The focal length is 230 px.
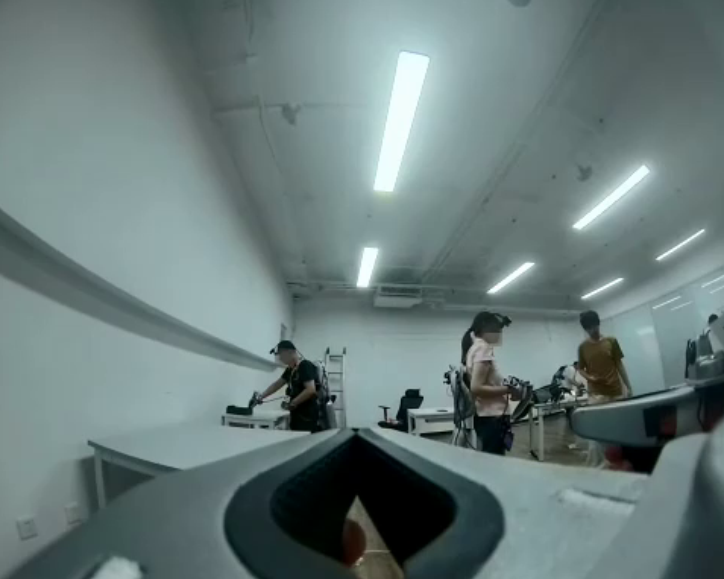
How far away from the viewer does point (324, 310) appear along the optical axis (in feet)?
15.504

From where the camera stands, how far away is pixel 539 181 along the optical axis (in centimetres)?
241.3

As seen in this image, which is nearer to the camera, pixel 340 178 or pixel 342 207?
pixel 340 178

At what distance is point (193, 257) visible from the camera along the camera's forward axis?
1403 mm

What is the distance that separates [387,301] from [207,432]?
150.21 inches

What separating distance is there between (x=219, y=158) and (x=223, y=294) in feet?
3.897

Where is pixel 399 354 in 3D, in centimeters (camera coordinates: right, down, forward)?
(78.7, 133.5, 454.1)

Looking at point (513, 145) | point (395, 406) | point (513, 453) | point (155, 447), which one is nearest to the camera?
point (155, 447)

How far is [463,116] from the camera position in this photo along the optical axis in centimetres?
178.3

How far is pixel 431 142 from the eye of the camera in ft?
6.770

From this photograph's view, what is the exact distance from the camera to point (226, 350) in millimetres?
2059

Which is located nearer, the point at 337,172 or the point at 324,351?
the point at 337,172

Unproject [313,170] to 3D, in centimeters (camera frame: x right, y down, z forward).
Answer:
(-51.2, -128.6, 232.0)

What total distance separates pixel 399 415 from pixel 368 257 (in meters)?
2.758

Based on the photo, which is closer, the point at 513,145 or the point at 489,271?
the point at 513,145

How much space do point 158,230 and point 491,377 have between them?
7.255ft

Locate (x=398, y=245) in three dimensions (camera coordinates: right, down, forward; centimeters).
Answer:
(58.4, -71.0, 364.6)

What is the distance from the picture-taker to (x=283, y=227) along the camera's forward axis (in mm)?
2869

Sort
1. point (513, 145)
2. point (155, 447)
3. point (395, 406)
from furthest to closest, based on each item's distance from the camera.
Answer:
point (395, 406)
point (513, 145)
point (155, 447)

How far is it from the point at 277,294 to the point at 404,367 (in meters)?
2.854

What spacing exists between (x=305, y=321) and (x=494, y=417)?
395.0 centimetres

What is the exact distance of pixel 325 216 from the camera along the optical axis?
298.6cm

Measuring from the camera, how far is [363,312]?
482.2cm
